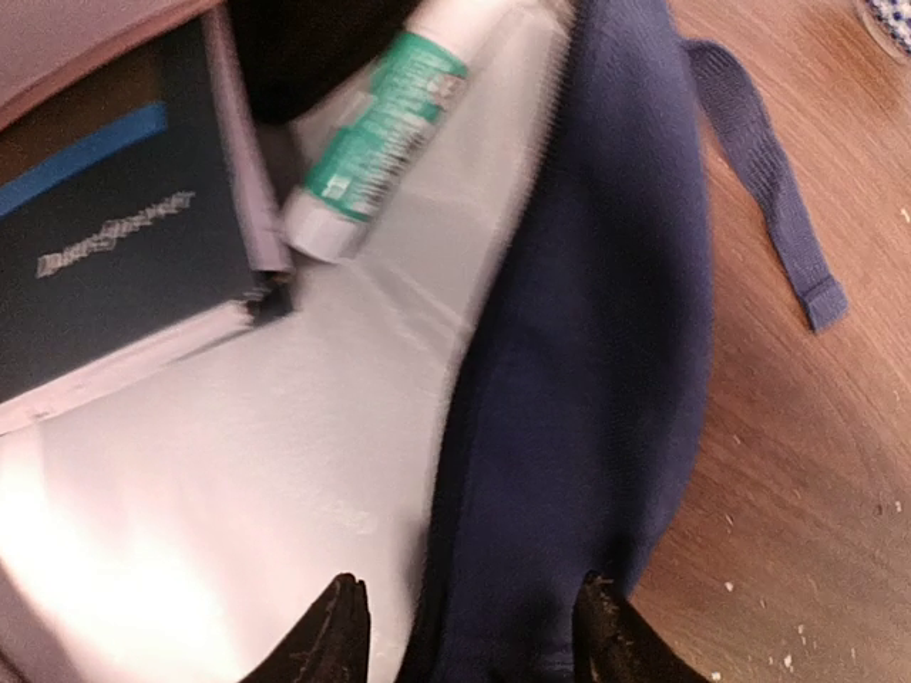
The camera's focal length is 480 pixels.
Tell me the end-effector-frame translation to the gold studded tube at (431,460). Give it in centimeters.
Not in view.
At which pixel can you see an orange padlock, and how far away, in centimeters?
No orange padlock in this image.
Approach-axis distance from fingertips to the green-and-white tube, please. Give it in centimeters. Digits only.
6.8
